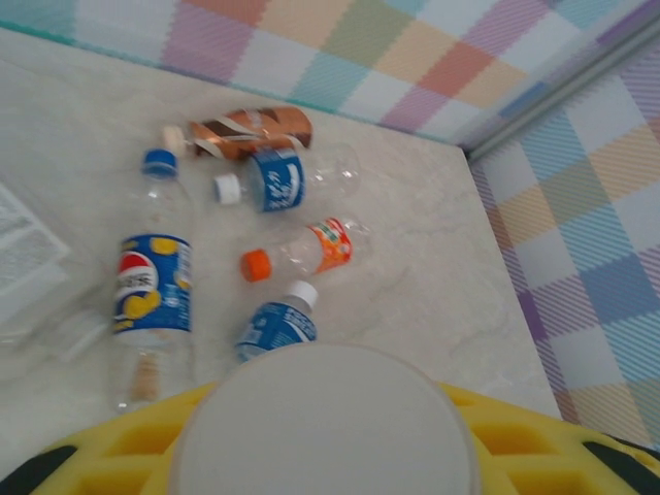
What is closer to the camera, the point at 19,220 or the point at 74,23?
the point at 19,220

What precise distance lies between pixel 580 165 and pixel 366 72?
15.62 inches

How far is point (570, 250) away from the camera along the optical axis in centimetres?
67.8

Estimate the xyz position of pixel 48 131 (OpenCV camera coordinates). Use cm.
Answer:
(-25.2, -10.8, 36.7)

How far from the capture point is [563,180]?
2.267 feet

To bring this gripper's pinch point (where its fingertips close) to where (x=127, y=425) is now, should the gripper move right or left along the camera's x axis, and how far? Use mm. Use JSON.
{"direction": "left", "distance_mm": 35}

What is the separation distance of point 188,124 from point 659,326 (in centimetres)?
68.7

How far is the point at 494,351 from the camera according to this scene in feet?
1.927

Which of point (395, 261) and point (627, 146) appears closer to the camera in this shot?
point (395, 261)

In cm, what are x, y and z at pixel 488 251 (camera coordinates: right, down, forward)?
(27.8, 0.4, 68.3)

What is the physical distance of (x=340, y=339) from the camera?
44.9 centimetres

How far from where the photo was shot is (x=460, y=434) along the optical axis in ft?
0.209

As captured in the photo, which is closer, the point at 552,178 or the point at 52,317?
the point at 52,317

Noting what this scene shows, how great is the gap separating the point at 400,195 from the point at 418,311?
0.602 ft

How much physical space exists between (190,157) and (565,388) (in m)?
0.687

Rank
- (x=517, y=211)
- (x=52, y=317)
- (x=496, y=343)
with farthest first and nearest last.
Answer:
(x=517, y=211), (x=496, y=343), (x=52, y=317)

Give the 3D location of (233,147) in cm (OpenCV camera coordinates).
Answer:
(-9.7, -10.8, 43.2)

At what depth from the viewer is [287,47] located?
499 mm

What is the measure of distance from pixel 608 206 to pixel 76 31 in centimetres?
75.9

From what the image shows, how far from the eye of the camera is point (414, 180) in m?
0.648

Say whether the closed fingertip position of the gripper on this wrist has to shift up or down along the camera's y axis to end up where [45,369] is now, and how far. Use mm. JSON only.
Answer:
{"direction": "down", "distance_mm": 54}

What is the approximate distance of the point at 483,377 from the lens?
0.550 metres

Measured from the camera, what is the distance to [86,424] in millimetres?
297

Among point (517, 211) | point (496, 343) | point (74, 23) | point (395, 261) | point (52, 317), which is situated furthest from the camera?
point (517, 211)

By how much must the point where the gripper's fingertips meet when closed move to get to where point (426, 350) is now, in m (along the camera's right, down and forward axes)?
(0.129, 0.094, 0.422)

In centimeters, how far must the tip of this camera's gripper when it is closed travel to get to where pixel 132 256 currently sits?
26.9

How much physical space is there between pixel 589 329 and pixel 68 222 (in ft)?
2.405
